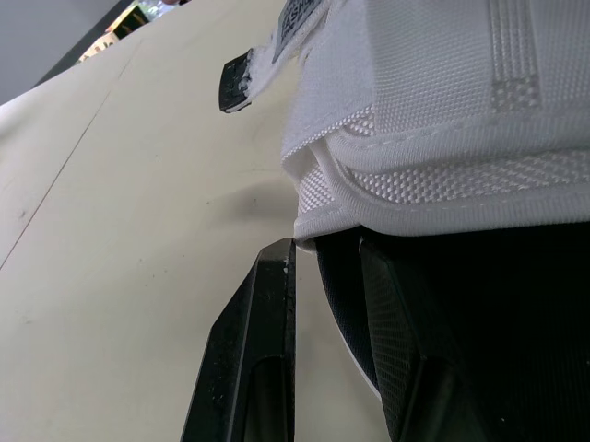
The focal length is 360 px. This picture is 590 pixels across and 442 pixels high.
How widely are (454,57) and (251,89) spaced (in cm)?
6.5

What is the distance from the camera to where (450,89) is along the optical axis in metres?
0.066

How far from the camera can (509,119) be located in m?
0.062

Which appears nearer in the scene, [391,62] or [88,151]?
[391,62]

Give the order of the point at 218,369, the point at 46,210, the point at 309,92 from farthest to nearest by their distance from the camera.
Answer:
the point at 46,210 > the point at 309,92 > the point at 218,369

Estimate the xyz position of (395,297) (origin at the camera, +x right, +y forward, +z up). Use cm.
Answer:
(1.9, 6.7, -1.4)

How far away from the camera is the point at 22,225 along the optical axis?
0.248m

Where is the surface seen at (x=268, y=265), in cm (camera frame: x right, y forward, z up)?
(-0.5, 7.4, -0.9)

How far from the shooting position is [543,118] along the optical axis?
0.185ft

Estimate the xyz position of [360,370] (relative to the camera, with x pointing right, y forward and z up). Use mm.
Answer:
(14, 78, -32)

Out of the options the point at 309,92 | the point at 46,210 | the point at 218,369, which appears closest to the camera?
the point at 218,369

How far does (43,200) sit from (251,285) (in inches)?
9.90

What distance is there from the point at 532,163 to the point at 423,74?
0.025m

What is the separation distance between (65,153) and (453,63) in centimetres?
31.5

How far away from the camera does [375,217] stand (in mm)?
76

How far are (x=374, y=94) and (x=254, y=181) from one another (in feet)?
0.278

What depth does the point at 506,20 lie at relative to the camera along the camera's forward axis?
60 mm

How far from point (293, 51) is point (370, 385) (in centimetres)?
8.4

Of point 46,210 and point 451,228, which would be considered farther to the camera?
point 46,210

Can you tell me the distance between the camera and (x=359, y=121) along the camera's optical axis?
7.4cm

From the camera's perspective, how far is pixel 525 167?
6.3 cm

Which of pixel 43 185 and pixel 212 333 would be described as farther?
pixel 43 185

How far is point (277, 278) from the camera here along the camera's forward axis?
0.233 ft
